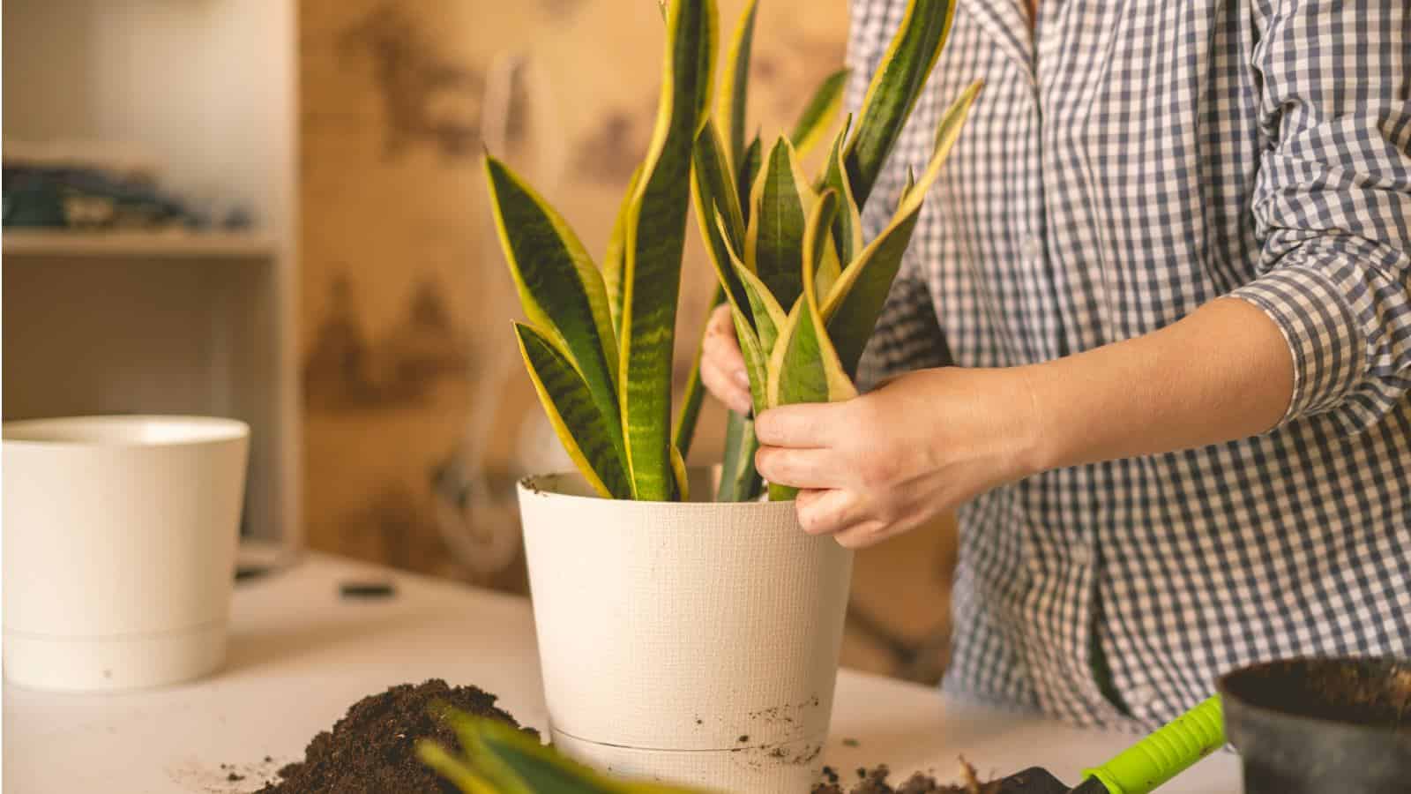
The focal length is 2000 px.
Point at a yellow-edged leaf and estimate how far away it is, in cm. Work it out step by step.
Position in the image: (885, 251)
Edges: (839, 359), (975, 82)
Apparent span = sqrt((975 - 839)^2 + (359 - 82)^2) = 309 px
Actual span ≈ 16.0 cm
Depth = focal length * actual span / apparent span = 2000 * 16.0 / 309 = 103.6 cm
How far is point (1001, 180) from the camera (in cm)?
148.1
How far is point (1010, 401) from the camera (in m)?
1.043
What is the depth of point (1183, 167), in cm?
134.5
